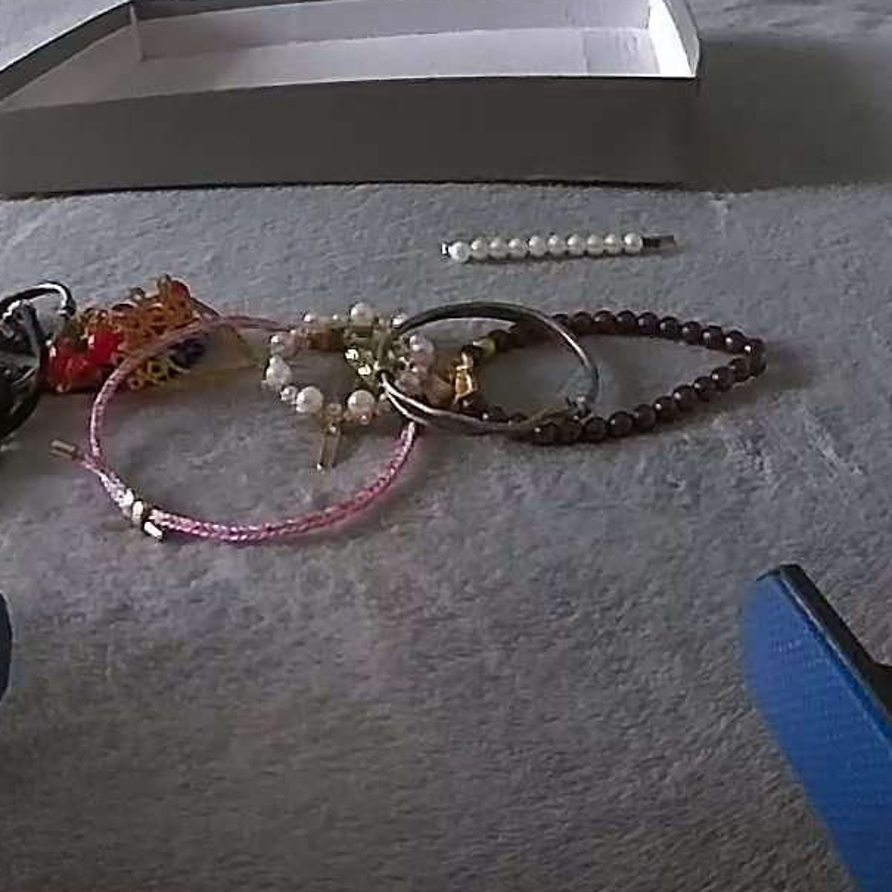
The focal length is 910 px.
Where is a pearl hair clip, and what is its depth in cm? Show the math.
Pixel: (546, 241)
Edge pixels: (441, 251), (675, 241)
Span in pixels = sqrt((675 - 441)**2 + (251 - 241)**2) = 234 px
True span ~ 6.9 cm
Depth = focal length * true span / span in pixels = 910 * 6.9 / 234 = 26.8 cm
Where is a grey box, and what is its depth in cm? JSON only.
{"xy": [269, 95], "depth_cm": 29.2}
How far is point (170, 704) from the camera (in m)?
0.138
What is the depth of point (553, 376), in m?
0.206
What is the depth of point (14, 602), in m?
0.161
